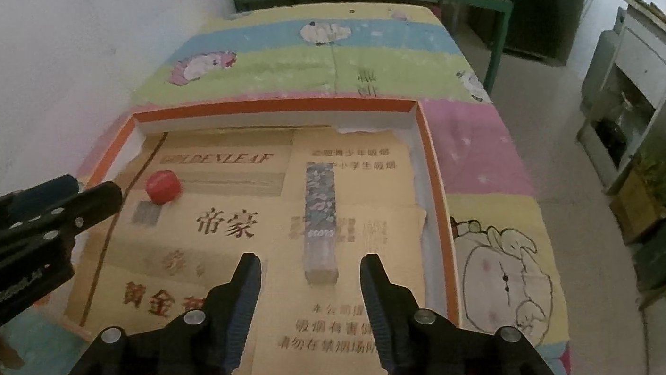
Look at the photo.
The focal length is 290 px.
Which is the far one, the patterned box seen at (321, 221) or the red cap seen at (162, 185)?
the red cap
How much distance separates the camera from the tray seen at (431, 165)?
19.6 cm
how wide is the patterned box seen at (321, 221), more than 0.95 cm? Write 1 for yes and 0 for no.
1
